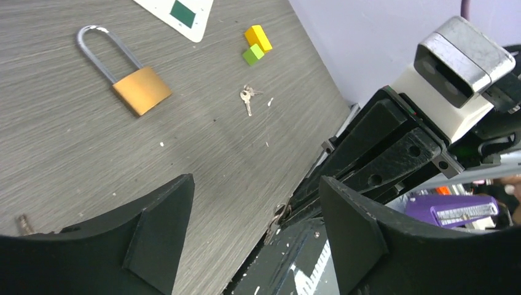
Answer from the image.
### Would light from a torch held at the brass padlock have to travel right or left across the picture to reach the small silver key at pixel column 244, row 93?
right

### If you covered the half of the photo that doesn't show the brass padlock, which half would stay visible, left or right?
left

